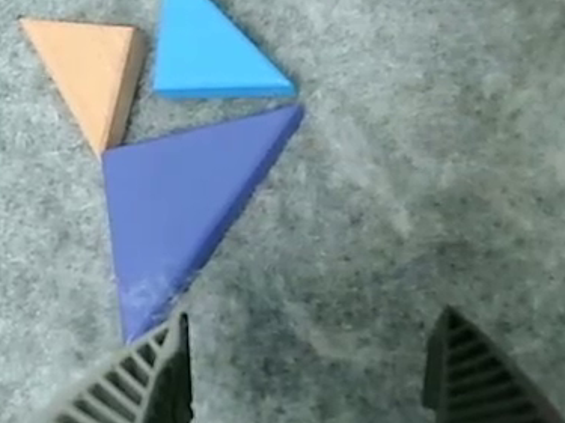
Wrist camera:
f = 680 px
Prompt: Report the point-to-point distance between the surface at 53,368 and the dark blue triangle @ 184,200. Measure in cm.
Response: Roughly 4.7 cm.

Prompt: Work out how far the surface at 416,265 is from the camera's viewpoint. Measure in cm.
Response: Roughly 13.2 cm from the viewpoint.

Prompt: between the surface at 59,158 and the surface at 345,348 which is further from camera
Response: Looks like the surface at 59,158.

